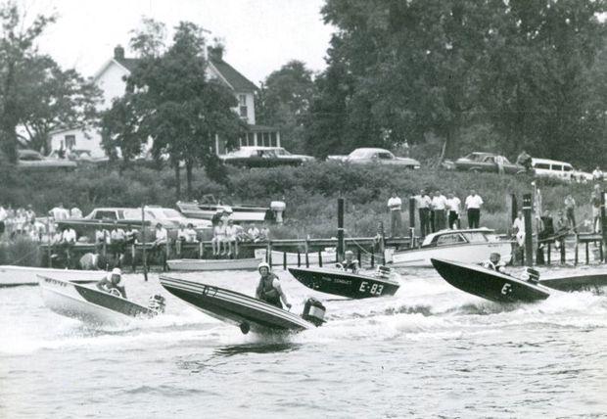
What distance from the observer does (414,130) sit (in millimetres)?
76625

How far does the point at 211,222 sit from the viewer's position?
54.4m

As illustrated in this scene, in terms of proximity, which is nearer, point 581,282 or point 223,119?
point 581,282

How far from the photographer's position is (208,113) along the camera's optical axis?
61.5m

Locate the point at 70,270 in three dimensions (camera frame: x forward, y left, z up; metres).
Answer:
(41.75, 7.89, -2.07)

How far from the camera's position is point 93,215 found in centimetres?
5388

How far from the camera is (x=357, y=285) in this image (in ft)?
115

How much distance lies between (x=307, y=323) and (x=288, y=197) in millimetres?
35610

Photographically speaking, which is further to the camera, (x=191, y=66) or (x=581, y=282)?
(x=191, y=66)

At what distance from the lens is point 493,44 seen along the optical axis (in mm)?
73938

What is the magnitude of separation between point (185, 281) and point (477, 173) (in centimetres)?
4317

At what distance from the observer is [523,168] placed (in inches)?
2788

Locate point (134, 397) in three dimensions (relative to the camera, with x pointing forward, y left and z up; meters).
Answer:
(22.77, 3.11, -3.47)

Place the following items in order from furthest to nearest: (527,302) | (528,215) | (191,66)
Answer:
(191,66) > (528,215) > (527,302)

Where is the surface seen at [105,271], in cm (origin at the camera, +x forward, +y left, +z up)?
(4478, 719, -225)

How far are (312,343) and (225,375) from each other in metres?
3.88

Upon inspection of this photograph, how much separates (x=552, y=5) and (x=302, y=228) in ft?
96.2

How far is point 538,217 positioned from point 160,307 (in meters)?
22.3

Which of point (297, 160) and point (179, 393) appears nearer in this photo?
point (179, 393)

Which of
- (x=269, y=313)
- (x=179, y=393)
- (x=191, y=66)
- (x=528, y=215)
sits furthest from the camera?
(x=191, y=66)

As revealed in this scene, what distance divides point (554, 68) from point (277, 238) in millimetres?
28944

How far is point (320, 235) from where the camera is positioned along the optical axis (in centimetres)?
5381

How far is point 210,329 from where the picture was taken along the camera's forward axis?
1203 inches
